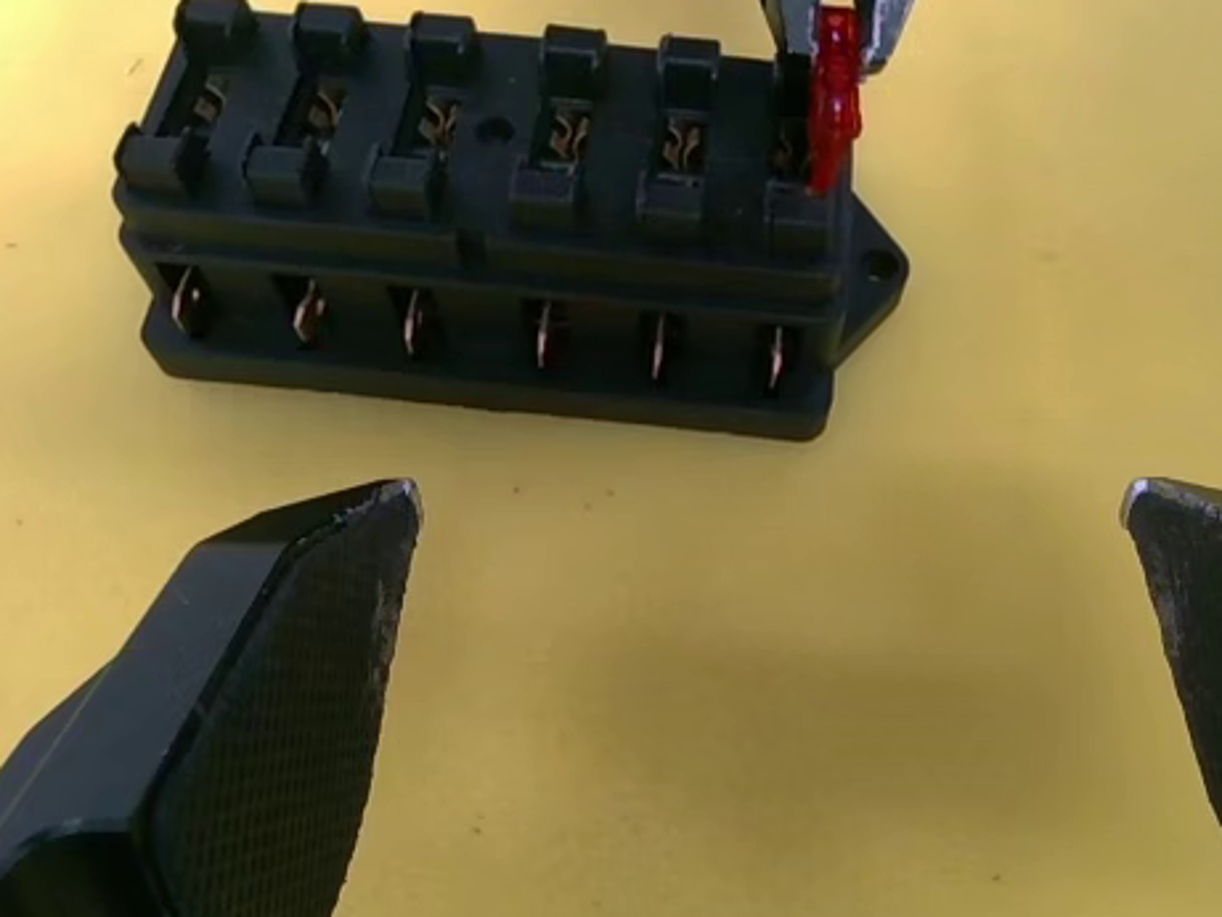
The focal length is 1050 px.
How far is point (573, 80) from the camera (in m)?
0.132
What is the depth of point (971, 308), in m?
0.147
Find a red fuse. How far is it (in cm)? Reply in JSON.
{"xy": [838, 104], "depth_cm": 11.6}
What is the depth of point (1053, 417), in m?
0.139
